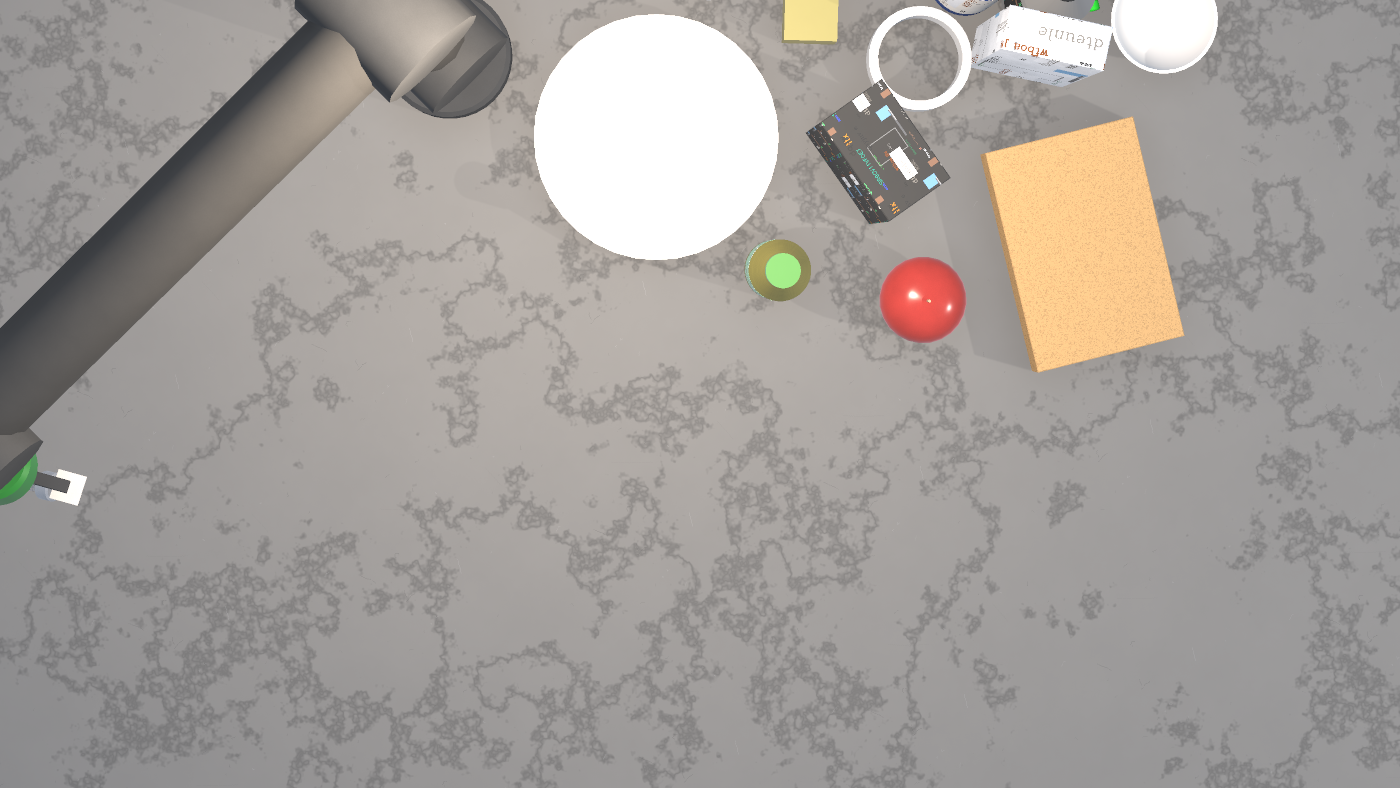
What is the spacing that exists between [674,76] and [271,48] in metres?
0.363

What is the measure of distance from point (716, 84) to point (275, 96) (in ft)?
1.825

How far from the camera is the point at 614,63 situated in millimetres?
2001

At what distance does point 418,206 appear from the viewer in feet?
6.605

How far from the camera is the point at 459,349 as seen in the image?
2.023 metres

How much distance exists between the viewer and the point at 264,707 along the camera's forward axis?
2038 mm

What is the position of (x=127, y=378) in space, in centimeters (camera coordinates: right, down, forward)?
(-51.9, -1.4, 201.6)

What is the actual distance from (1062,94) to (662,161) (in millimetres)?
369

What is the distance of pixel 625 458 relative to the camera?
6.671 feet

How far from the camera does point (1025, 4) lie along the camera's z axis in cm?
190.9

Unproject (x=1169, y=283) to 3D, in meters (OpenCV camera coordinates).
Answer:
(0.423, -0.100, 2.005)

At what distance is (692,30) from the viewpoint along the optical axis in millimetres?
1993

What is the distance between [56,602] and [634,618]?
527 mm

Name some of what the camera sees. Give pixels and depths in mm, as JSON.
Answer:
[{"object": "plate", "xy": [656, 137], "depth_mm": 2011}]

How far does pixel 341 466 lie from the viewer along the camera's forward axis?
79.77 inches
